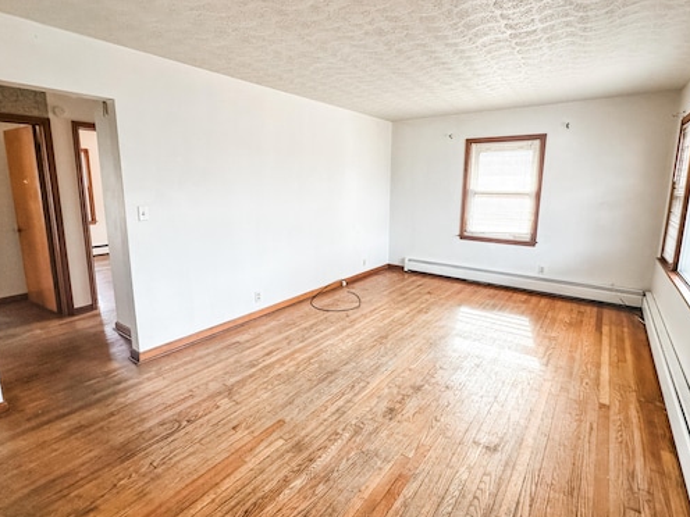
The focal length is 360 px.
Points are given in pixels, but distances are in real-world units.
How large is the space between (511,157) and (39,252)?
19.4 feet

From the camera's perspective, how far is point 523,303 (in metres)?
4.50

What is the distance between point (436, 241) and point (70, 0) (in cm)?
491

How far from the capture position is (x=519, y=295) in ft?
15.8

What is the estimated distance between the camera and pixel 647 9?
196 centimetres

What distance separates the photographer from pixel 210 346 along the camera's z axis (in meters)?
3.28

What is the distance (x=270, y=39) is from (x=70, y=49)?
132cm

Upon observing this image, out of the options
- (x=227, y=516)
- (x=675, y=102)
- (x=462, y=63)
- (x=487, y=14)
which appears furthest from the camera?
(x=675, y=102)

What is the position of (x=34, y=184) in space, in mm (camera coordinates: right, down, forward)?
(-3296, -796, 3702)

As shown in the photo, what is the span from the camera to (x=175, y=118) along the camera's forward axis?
290 cm

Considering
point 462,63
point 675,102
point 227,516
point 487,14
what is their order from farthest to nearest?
point 675,102
point 462,63
point 487,14
point 227,516

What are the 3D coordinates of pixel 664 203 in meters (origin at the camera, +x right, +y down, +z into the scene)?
(3.50, -0.61, 3.96)

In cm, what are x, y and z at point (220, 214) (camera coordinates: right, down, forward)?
(-120, -43, 341)

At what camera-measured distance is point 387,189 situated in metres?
5.89

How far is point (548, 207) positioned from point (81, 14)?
197 inches

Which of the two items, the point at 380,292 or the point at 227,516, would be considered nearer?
the point at 227,516

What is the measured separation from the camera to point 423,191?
5.62 meters

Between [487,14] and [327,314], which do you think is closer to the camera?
[487,14]

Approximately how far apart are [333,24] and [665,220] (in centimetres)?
405

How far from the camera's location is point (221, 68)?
3005 mm

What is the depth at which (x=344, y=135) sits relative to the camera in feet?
15.8

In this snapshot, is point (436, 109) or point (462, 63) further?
point (436, 109)

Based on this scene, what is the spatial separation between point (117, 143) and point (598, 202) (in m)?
5.07
